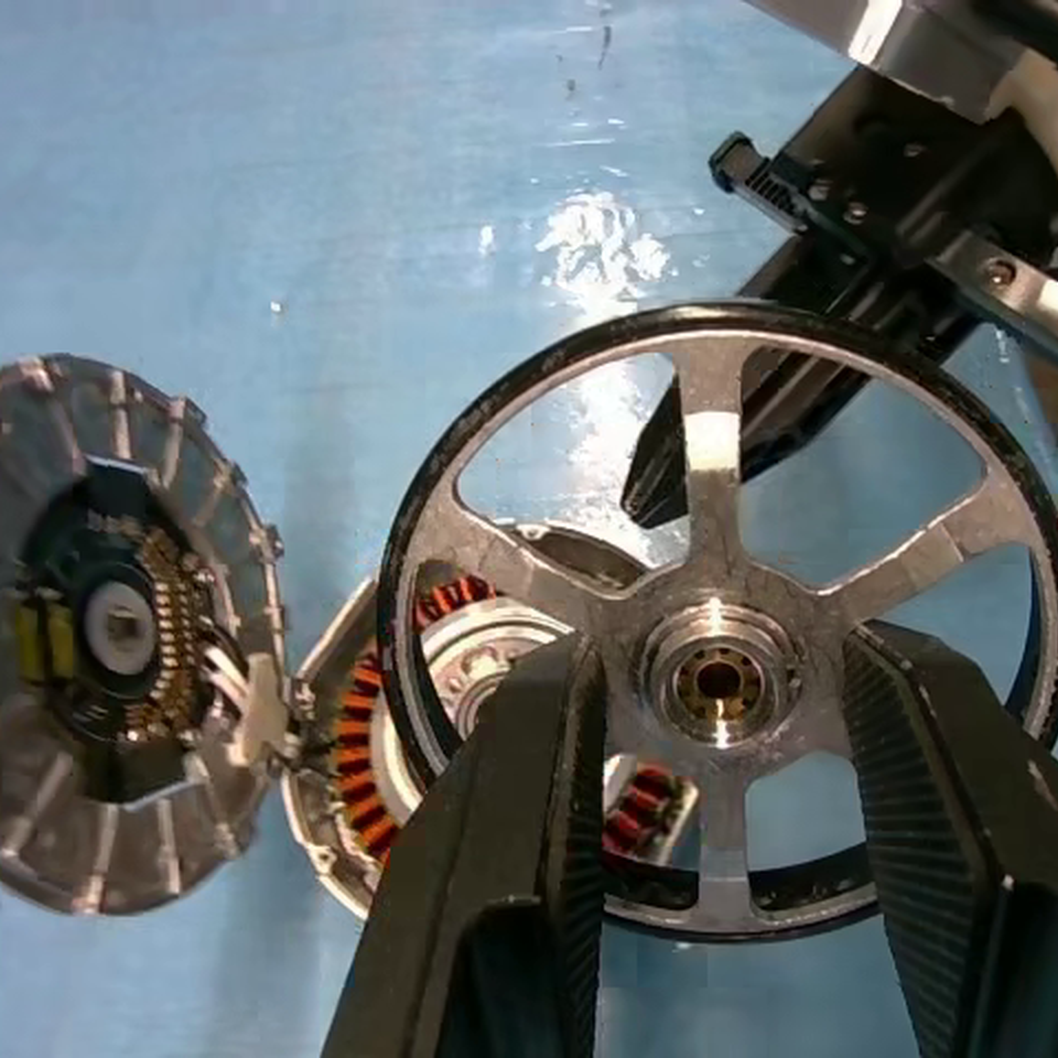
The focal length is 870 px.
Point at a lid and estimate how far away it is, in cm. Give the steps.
Position in the image: (111, 721)
Edge pixels: (112, 369), (112, 913)
Span in the image = 913 - 369 = 544 px
Physical span ≈ 8.2 cm
Depth = focal length · physical span / span in the image = 870 · 8.2 / 544 = 13.1 cm
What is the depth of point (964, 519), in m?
0.10
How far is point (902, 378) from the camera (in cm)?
10.0
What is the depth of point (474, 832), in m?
0.07
